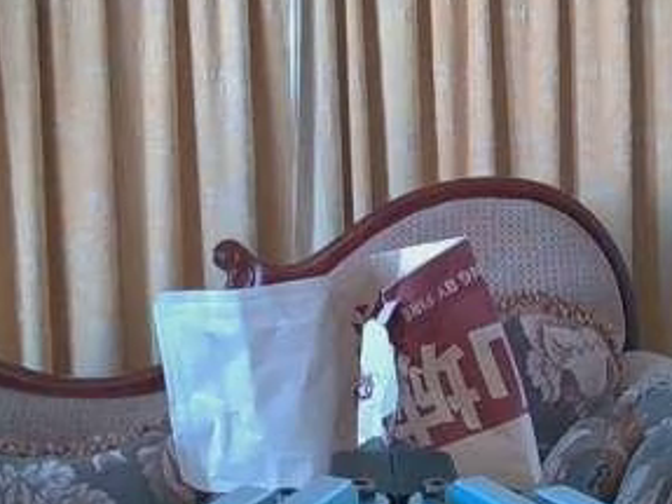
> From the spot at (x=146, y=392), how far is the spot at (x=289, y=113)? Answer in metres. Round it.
0.9
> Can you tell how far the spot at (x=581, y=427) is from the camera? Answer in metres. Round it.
1.4
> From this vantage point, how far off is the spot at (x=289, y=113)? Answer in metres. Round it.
2.3
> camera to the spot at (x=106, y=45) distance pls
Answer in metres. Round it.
2.3
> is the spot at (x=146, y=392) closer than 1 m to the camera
No
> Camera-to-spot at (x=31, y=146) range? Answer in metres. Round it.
2.3
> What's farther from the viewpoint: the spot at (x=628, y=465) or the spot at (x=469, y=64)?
spot at (x=469, y=64)
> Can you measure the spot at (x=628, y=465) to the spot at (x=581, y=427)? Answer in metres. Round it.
0.2
